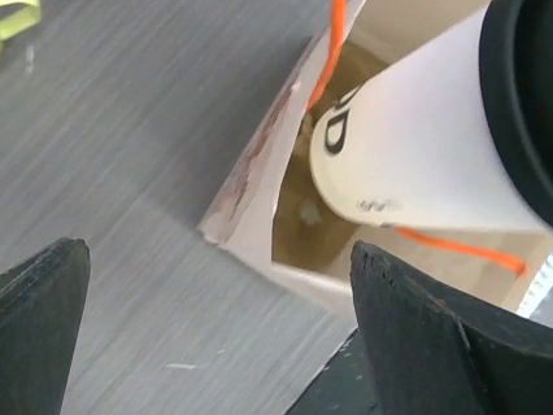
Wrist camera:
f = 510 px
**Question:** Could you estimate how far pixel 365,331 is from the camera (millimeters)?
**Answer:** ~136 millimeters.

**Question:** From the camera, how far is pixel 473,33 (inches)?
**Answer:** ~6 inches.

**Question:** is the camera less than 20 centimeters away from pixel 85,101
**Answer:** Nope.

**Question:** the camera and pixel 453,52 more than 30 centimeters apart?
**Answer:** Nope.

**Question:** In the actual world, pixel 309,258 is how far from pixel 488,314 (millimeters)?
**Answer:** ~344 millimeters.

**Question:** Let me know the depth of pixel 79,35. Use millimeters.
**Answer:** ~418 millimeters.

